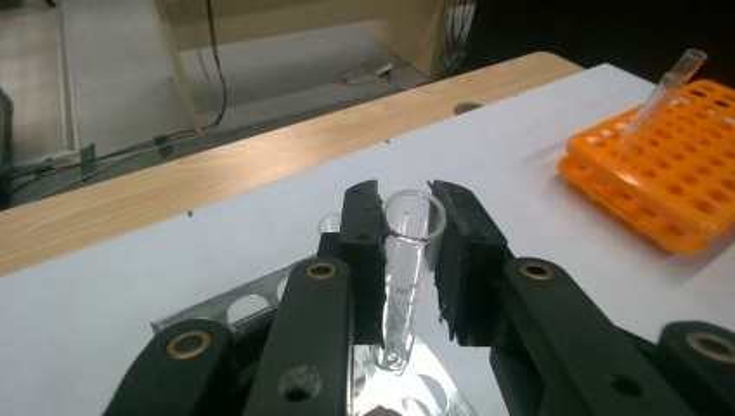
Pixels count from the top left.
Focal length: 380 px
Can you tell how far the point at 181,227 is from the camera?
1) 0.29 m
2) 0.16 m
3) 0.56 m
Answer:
1
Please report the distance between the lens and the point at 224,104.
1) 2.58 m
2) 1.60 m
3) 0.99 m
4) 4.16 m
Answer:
2
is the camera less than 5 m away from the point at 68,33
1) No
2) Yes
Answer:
2
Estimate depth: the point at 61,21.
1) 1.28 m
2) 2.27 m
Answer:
2
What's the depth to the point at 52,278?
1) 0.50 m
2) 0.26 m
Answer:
2
